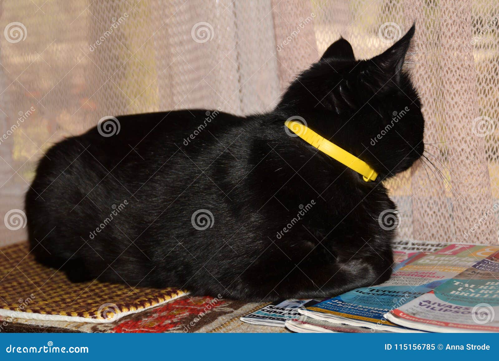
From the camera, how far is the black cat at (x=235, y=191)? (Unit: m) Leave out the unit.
0.65
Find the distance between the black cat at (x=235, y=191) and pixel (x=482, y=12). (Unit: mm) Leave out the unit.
331
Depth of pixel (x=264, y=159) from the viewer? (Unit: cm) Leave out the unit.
64
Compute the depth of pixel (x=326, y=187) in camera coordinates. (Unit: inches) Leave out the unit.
25
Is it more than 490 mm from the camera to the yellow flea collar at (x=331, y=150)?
yes
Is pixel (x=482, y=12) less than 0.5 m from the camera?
no
